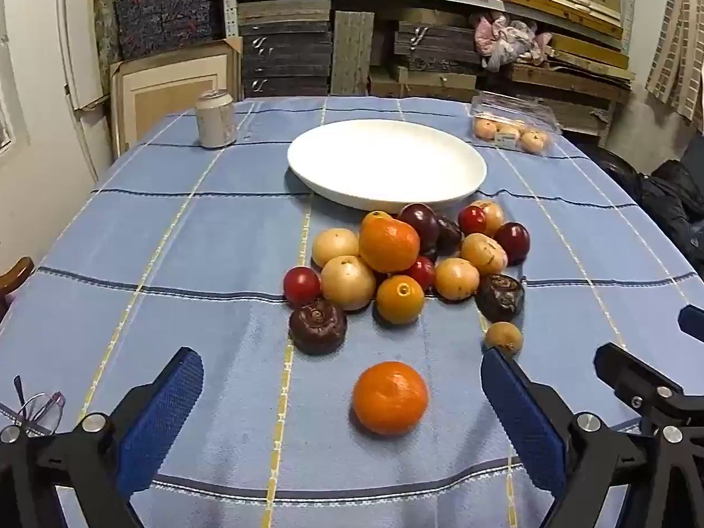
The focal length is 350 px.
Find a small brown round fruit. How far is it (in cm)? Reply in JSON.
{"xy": [455, 276], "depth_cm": 28.0}
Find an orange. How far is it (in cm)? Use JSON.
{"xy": [390, 398], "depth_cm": 18.5}
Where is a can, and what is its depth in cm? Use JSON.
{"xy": [214, 108], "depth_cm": 48.4}
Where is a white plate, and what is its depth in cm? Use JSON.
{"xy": [361, 163], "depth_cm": 47.0}
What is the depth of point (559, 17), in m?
1.055
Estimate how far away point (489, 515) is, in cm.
15.1
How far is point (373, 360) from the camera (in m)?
0.247
